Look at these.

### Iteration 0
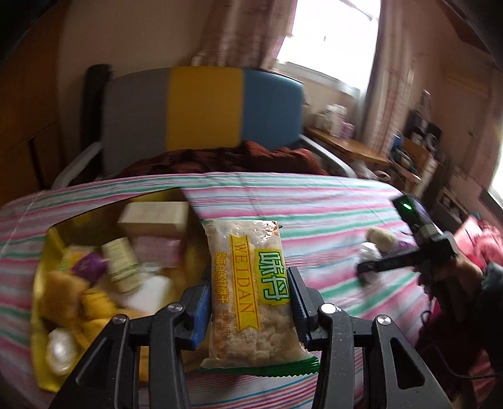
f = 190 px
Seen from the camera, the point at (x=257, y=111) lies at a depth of 905 mm.
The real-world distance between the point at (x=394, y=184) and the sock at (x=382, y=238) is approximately 1952 mm.
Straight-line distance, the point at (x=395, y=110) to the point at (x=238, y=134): 1403 mm.

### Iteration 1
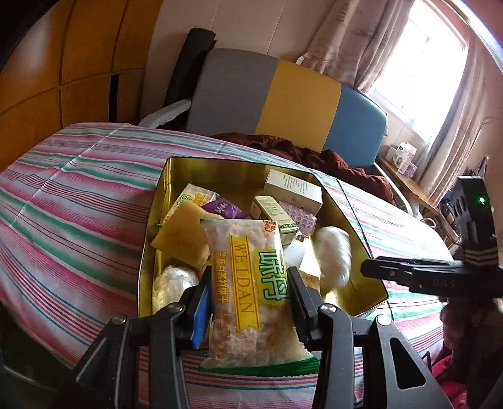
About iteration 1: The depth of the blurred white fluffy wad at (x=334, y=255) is 219 mm.

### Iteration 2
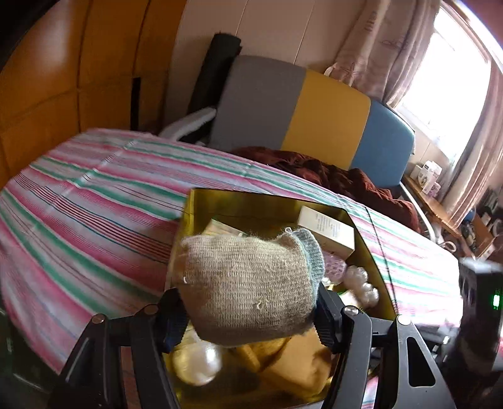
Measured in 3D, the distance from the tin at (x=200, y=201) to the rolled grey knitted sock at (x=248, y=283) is 221 mm.
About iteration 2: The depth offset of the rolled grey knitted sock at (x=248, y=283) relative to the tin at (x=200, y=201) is -201 mm.
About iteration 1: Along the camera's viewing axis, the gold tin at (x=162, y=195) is 249 mm out.
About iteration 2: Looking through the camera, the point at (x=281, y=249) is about 102 mm away.
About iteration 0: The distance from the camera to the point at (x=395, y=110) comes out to 1096 mm.
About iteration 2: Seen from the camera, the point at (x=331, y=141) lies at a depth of 858 mm.
